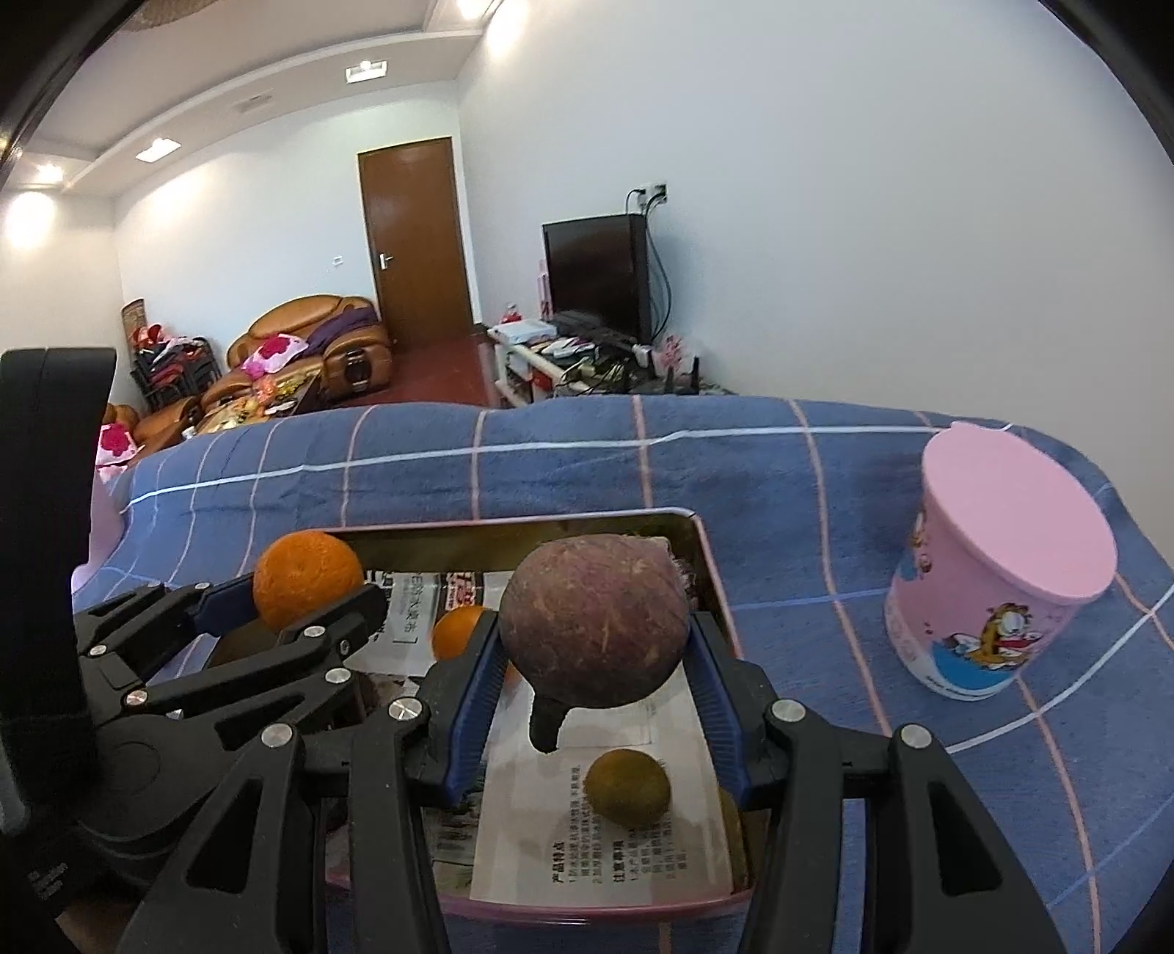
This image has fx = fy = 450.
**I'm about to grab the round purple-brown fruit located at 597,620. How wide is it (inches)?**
About 1.6 inches.

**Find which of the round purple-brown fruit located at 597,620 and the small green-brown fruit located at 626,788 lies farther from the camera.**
The small green-brown fruit.

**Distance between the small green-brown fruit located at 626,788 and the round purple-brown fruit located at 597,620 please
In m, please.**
About 0.067 meters.

